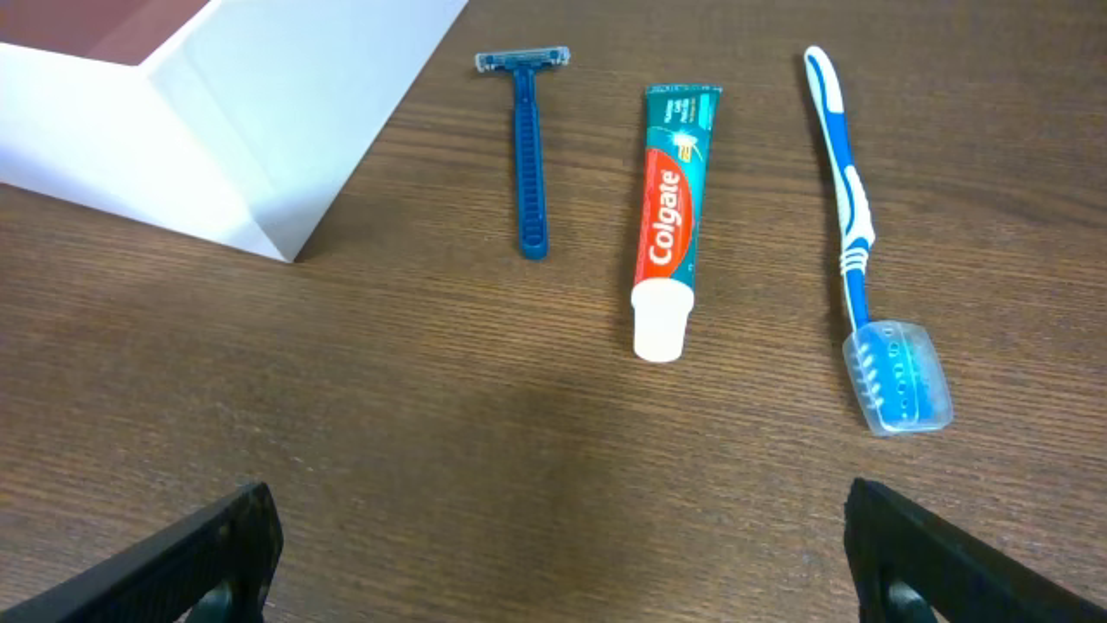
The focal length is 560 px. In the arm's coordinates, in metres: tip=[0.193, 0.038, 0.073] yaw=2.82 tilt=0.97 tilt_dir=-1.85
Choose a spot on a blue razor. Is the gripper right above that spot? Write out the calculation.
Blue razor: at (521, 61)
Spot straight below the gripper: (563, 570)
Offset right in the image ≈ -0.019 m
Offset up in the image ≈ 0.232 m
Image right, in the arm's axes = (cos(yaw), sin(yaw)) = (cos(2.82), sin(2.82)) = (-0.949, 0.316)
Image up, in the arm's axes = (-sin(yaw), cos(yaw)) = (-0.316, -0.949)
Move = offset right × image right + offset up × image up = -0.019 × (-0.949, 0.316) + 0.232 × (-0.316, -0.949) = (-0.055, -0.226) m
Target = tip + move = (0.193, 0.038) + (-0.055, -0.226) = (0.138, -0.188) m
Length of the move = √((-0.055)² + (-0.226)²) = 0.233 m
Lined up (within 0.02 m)? 0.233 ≥ 0.02, so no
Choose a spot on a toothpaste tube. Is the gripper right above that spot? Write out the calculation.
Toothpaste tube: at (682, 104)
Spot straight below the gripper: (563, 570)
Offset right in the image ≈ 0.054 m
Offset up in the image ≈ 0.189 m
Image right, in the arm's axes = (cos(yaw), sin(yaw)) = (cos(2.82), sin(2.82)) = (-0.949, 0.316)
Image up, in the arm's axes = (-sin(yaw), cos(yaw)) = (-0.316, -0.949)
Move = offset right × image right + offset up × image up = 0.054 × (-0.949, 0.316) + 0.189 × (-0.316, -0.949) = (-0.111, -0.162) m
Target = tip + move = (0.193, 0.038) + (-0.111, -0.162) = (0.082, -0.124) m
Length of the move = √((-0.111)² + (-0.162)²) = 0.196 m
Lined up (within 0.02 m)? 0.196 ≥ 0.02, so no
